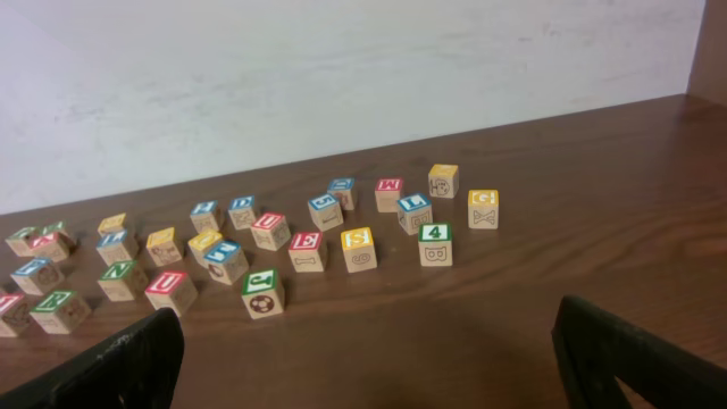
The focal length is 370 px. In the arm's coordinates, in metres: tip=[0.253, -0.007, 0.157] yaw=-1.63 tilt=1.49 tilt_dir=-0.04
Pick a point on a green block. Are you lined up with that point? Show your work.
Green block: at (261, 280)
Where the gripper would land if it went straight down: below the picture
Gap right in the picture ≈ -0.114 m
Gap up in the picture ≈ 0.191 m
Picture right, in the arm's axes = (cos(yaw), sin(yaw)) = (cos(-1.63), sin(-1.63)) = (-0.059, -0.998)
Picture up, in the arm's axes = (-sin(yaw), cos(yaw)) = (0.998, -0.059)
Move = gap right × picture right + gap up × picture up = -0.114 × (-0.059, -0.998) + 0.191 × (0.998, -0.059) = (0.197, 0.103) m
New position = tip + move = (0.253, -0.007) + (0.197, 0.103) = (0.450, 0.096) m
Distance to move = √(0.197² + 0.103²) = 0.222 m
Lined up (within 0.02 m)? 0.222 ≥ 0.02, so no
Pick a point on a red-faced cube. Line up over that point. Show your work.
Red-faced cube: at (170, 290)
Where the gripper would land if it went straight down: below the picture
Gap right in the picture ≈ -0.204 m
Gap up in the picture ≈ 0.191 m
Picture right, in the arm's axes = (cos(yaw), sin(yaw)) = (cos(-1.63), sin(-1.63)) = (-0.059, -0.998)
Picture up, in the arm's axes = (-sin(yaw), cos(yaw)) = (0.998, -0.059)
Move = gap right × picture right + gap up × picture up = -0.204 × (-0.059, -0.998) + 0.191 × (0.998, -0.059) = (0.203, 0.192) m
New position = tip + move = (0.253, -0.007) + (0.203, 0.192) = (0.456, 0.185) m
Distance to move = √(0.203² + 0.192²) = 0.279 m
Lined up already (within 0.02 m)? 0.279 ≥ 0.02, so no
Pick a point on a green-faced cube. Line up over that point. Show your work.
Green-faced cube: at (61, 311)
Where the gripper would land if it went straight down: below the picture
Gap right in the picture ≈ -0.314 m
Gap up in the picture ≈ 0.185 m
Picture right, in the arm's axes = (cos(yaw), sin(yaw)) = (cos(-1.63), sin(-1.63)) = (-0.059, -0.998)
Picture up, in the arm's axes = (-sin(yaw), cos(yaw)) = (0.998, -0.059)
Move = gap right × picture right + gap up × picture up = -0.314 × (-0.059, -0.998) + 0.185 × (0.998, -0.059) = (0.203, 0.302) m
New position = tip + move = (0.253, -0.007) + (0.203, 0.302) = (0.456, 0.295) m
Distance to move = √(0.203² + 0.302²) = 0.364 m
Lined up already (within 0.02 m)? 0.364 ≥ 0.02, so no
